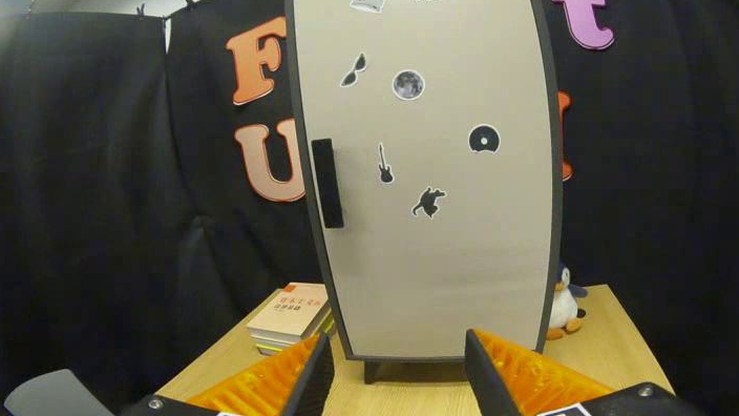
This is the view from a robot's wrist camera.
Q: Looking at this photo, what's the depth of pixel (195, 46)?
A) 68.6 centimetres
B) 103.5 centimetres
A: B)
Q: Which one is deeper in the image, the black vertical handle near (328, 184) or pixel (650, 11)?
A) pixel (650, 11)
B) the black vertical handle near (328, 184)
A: A)
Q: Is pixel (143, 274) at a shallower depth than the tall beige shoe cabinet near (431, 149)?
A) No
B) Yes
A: A)
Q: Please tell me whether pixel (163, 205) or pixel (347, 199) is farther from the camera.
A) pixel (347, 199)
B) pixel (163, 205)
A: B)
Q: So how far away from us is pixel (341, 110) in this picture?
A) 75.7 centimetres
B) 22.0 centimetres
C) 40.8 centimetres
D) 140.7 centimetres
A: C)
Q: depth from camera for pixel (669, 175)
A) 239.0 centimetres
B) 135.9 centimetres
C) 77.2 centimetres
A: C)
